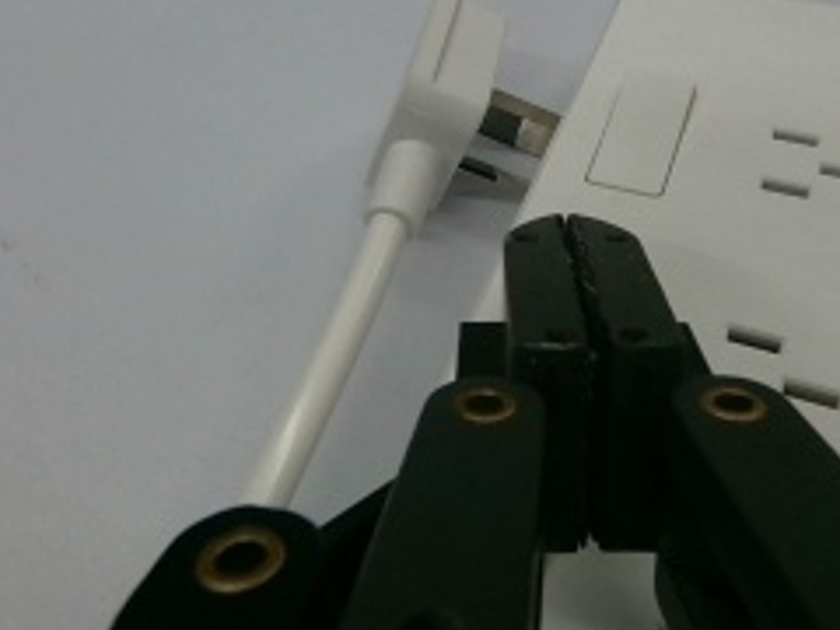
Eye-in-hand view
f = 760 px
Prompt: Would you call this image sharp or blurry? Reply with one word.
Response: Blurry

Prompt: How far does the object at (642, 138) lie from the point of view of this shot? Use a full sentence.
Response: The object at (642, 138) sits 14.0 cm from the camera.

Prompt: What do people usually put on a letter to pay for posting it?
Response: A postage stamp

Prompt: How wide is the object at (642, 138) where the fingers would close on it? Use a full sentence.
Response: The width across the object at (642, 138) works out to 1.4 cm.

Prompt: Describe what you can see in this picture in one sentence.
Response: My closed black gripper is over a white power strip with outlet slots, next to a white plug with a thick cord on a pale surface.

